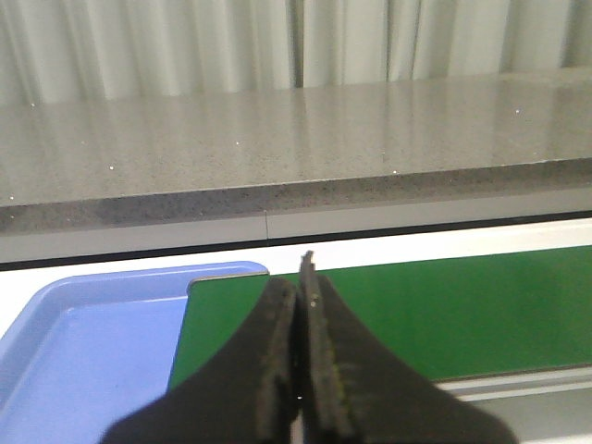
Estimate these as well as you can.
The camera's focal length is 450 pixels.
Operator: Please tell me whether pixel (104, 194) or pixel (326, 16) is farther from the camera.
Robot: Pixel (326, 16) is the more distant one.
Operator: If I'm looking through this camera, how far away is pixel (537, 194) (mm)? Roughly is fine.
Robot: Pixel (537, 194) sits about 627 millimetres away.
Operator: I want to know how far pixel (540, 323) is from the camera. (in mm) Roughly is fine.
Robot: Roughly 359 millimetres.
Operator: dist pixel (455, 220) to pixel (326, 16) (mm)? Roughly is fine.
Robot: 682 millimetres
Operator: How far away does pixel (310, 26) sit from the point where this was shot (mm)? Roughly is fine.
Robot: Close to 1102 millimetres.
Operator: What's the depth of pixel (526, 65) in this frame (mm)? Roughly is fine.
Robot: Its depth is about 1197 millimetres.
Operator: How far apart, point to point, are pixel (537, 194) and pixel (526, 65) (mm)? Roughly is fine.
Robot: Best guess: 720 millimetres.
